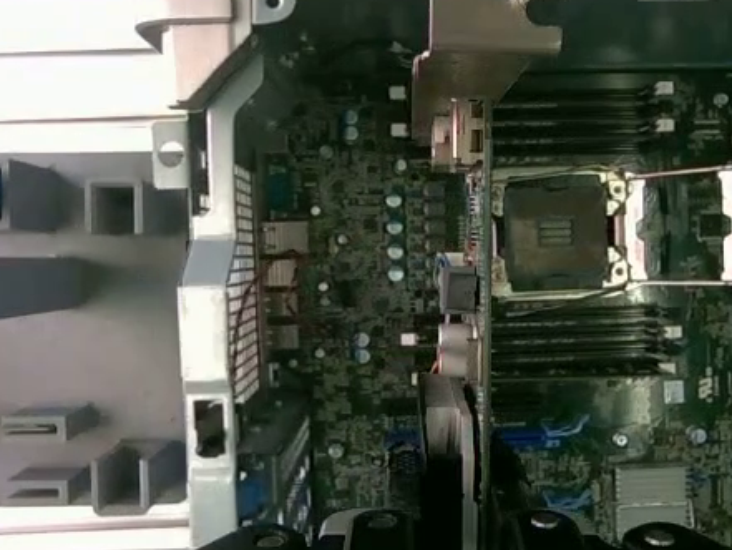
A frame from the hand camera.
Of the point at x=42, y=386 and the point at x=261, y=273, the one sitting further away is the point at x=42, y=386.
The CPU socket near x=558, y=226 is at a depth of 364 millimetres.
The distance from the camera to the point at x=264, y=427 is 305 millimetres.
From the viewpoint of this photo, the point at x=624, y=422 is 368 millimetres away.
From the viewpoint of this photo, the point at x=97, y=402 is 400 millimetres away.
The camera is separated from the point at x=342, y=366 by 376 millimetres.
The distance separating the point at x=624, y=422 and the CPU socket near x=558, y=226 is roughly 121 millimetres.
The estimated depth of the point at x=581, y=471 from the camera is 369 millimetres.
